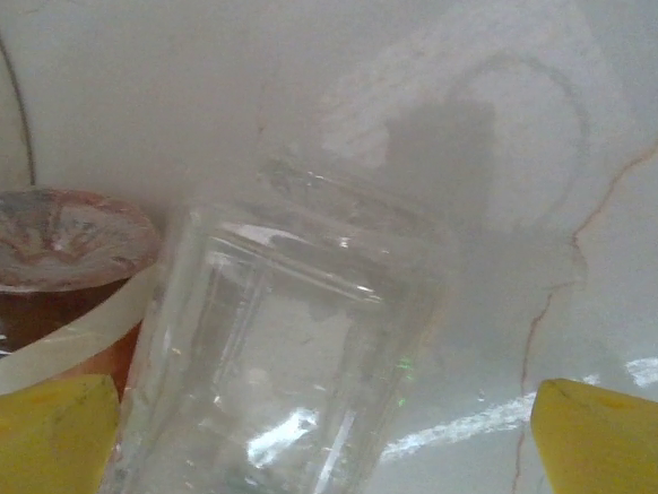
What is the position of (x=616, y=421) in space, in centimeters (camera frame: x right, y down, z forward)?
(4.7, 2.8, 7.3)

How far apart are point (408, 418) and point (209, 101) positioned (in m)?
0.113

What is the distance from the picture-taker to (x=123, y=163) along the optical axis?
5.50 inches

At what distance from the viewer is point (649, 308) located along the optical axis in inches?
4.54

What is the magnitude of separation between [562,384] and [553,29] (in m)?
0.082

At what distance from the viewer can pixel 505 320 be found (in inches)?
4.88

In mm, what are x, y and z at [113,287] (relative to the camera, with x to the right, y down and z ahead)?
(-48, 9, 97)

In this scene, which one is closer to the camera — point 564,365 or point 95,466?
point 95,466

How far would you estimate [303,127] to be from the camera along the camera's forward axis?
0.125 meters

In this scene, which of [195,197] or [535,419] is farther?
[195,197]

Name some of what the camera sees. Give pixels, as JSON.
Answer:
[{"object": "clear bottle", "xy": [288, 365]}]

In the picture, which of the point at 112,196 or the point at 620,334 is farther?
the point at 112,196

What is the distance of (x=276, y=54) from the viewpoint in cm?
12.2

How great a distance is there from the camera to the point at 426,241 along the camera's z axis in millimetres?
124

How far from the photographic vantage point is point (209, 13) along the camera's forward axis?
0.405ft

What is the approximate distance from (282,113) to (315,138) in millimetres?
12

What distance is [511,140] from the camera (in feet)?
0.373

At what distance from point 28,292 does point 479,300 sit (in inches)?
4.30
